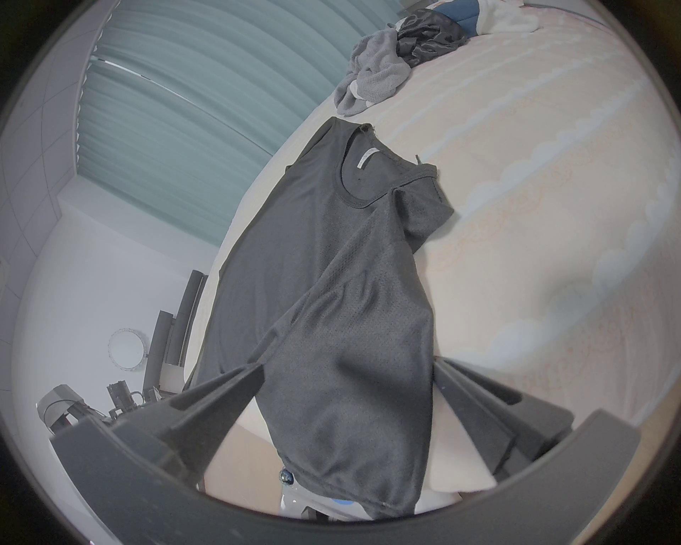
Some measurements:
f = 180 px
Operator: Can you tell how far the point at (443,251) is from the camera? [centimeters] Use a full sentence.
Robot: Seen from the camera, the point at (443,251) lies at a depth of 9.9 centimeters.
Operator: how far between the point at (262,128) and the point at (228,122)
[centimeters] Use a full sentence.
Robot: The distance of the point at (262,128) from the point at (228,122) is about 30.8 centimeters.
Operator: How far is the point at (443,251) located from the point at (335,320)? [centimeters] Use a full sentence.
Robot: The point at (443,251) and the point at (335,320) are 8.3 centimeters apart.
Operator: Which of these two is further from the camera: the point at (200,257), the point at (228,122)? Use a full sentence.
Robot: Between the point at (228,122) and the point at (200,257), the one that lies farther from the camera is the point at (200,257).
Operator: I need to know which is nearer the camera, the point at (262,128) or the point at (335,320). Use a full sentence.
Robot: Of the point at (262,128) and the point at (335,320), the lower depth value goes to the point at (335,320).
